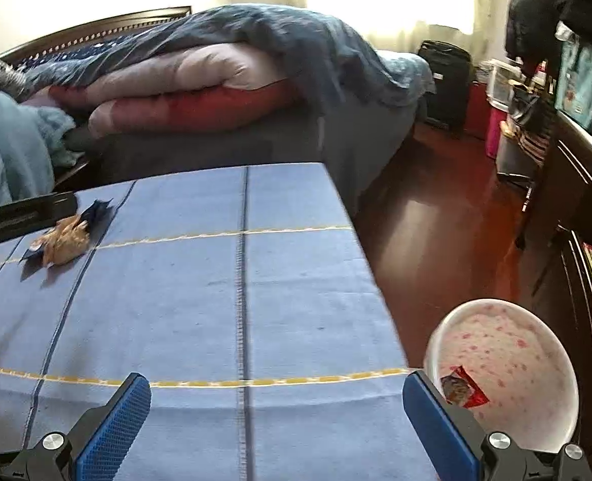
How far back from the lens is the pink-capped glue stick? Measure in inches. Not visible.
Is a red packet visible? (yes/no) Yes.
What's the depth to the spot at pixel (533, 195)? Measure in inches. 39.3 in.
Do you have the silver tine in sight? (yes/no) No.
